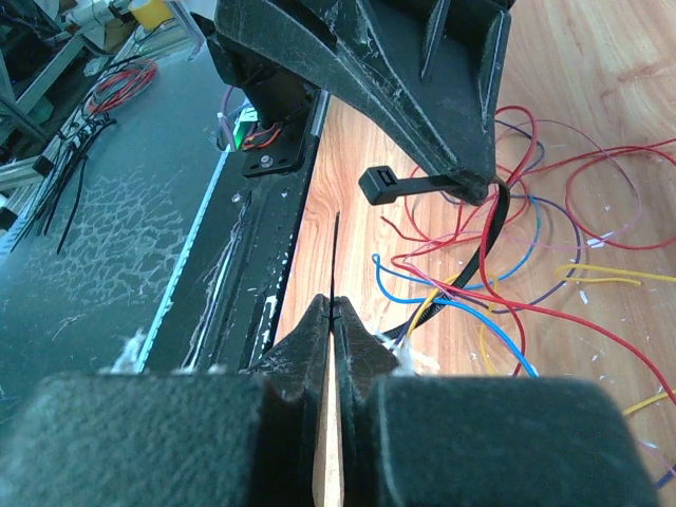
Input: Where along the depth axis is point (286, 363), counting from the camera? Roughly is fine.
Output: The camera is 8cm from point (286, 363).
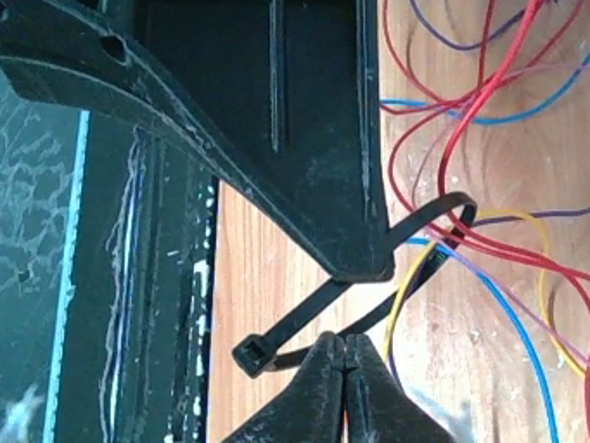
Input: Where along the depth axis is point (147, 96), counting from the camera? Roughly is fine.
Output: The camera is 17cm from point (147, 96).
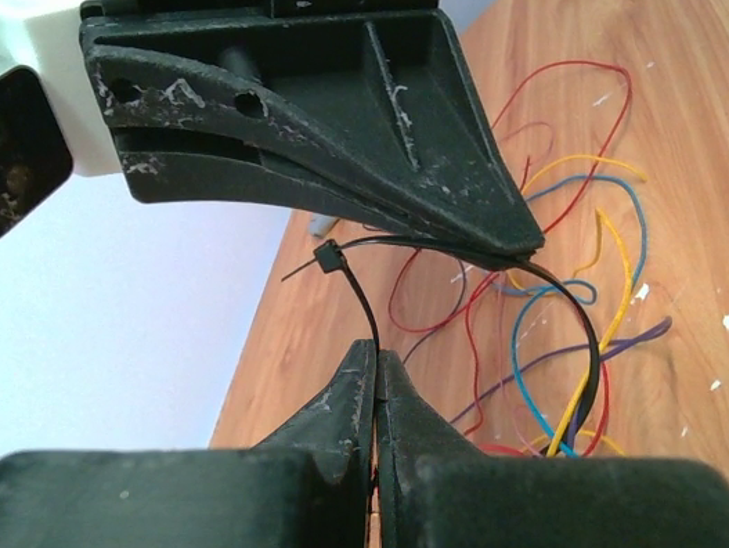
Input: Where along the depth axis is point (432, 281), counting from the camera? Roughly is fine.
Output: The camera is 41cm from point (432, 281).
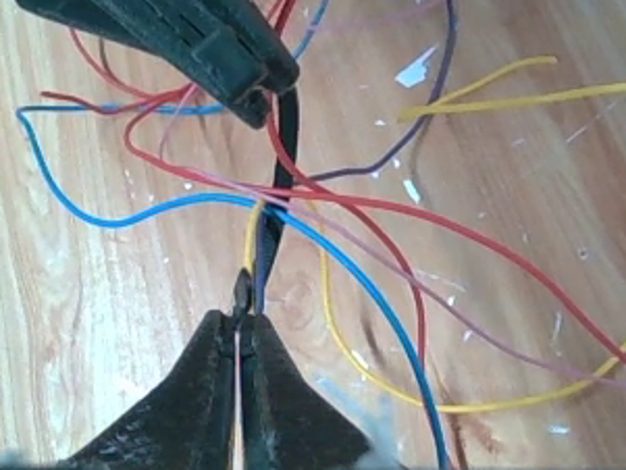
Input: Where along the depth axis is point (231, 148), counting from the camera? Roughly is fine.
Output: The camera is 28cm from point (231, 148).
